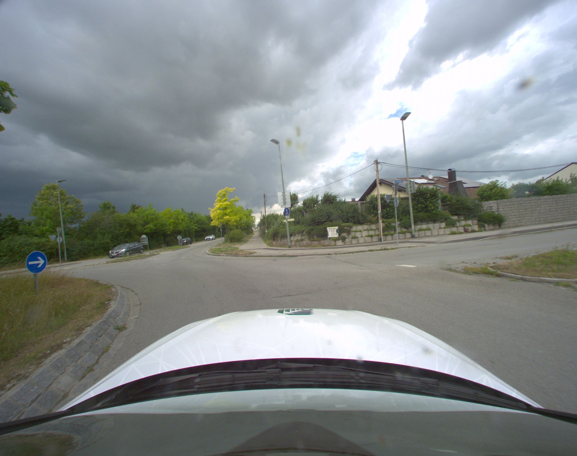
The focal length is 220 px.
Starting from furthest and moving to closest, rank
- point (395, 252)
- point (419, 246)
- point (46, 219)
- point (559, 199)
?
point (46, 219) > point (559, 199) > point (419, 246) > point (395, 252)

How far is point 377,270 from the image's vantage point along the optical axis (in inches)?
263

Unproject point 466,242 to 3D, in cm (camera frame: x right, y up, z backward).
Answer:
(915, -83, -1136)

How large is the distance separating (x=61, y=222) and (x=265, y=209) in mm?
22001

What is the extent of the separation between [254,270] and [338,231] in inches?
313

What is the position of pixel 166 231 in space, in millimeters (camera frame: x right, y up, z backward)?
(-25221, -858, -43331)

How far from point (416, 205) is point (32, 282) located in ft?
63.8

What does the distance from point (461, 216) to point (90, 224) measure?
4117 cm

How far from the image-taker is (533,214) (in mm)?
16557

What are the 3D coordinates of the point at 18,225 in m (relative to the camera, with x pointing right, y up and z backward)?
(-27.92, 0.16, -21.97)

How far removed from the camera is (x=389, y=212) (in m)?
15.7

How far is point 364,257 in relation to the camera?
9527 millimetres

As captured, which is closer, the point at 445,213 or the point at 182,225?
the point at 445,213

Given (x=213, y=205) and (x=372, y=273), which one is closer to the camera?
(x=372, y=273)

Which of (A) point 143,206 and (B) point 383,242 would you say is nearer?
(B) point 383,242

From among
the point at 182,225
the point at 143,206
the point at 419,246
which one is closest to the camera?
the point at 419,246

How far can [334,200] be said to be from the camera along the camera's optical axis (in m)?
17.4

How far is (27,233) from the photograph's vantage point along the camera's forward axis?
2203 cm

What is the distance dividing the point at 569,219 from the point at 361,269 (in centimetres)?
2238

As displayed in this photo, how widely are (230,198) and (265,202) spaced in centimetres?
497

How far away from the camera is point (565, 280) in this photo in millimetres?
4426

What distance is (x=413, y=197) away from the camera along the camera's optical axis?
54.5 ft

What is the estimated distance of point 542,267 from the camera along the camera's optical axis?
17.0 ft
